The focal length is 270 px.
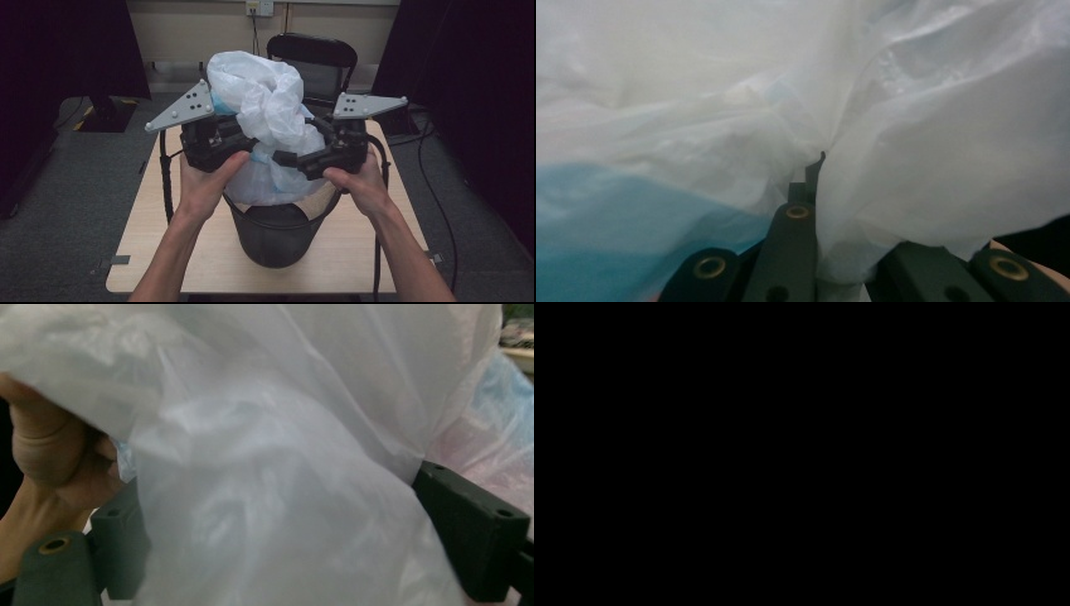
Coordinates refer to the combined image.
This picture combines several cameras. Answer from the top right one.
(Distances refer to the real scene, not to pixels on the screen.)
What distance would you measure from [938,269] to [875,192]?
2.1cm

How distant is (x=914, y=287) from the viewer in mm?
52

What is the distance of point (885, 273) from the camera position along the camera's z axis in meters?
0.07

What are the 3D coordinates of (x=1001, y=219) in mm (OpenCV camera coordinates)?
(45, 16, 62)

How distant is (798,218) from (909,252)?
2.9 centimetres

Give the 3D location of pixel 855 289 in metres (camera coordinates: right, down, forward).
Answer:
(0.014, 0.036, 0.071)

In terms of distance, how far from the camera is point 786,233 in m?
0.07

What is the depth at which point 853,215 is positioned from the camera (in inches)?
2.72

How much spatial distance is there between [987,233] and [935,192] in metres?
0.02

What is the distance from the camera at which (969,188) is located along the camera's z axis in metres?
0.06

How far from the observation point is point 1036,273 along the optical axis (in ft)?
0.18

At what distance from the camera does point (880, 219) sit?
0.220 feet

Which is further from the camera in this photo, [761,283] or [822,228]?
[822,228]

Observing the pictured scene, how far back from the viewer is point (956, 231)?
0.208ft
